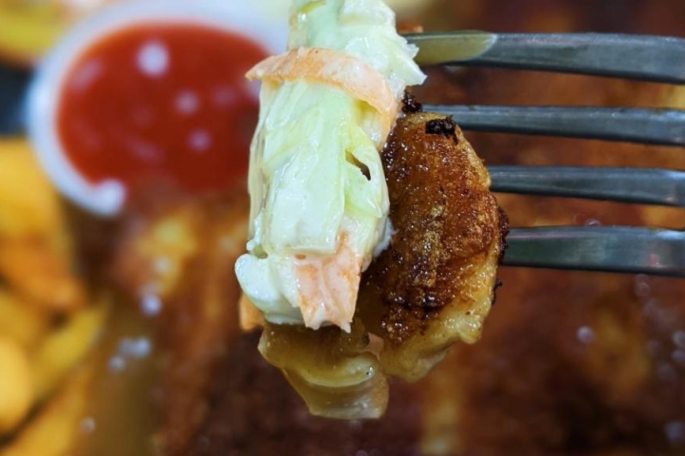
Before I go further, how long is the grilled chicken piece at column 406, row 278?
Answer:
3.2cm.
Tell me how wide the shredded carrot at column 334, row 76 is.
Answer:
0.4cm.
Please work out how wide the grilled chicken piece at column 406, row 278 is.
Answer:
1.3cm.
Between the food on fork at column 361, row 213 and the shredded carrot at column 334, row 76, how far is it?
Answer:
1.5cm.
